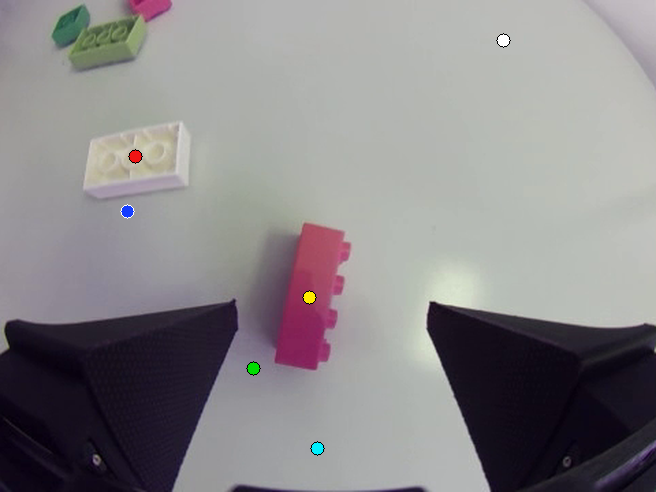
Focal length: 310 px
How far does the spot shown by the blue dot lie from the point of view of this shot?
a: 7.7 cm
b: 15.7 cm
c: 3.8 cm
b: 15.7 cm
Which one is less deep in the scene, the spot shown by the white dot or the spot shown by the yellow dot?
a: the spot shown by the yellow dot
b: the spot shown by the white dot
a: the spot shown by the yellow dot
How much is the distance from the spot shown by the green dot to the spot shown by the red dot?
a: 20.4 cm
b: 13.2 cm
b: 13.2 cm
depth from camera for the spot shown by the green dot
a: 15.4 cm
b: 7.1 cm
a: 15.4 cm
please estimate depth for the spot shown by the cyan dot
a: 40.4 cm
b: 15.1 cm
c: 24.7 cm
b: 15.1 cm
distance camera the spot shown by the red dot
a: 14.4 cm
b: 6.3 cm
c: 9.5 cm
a: 14.4 cm
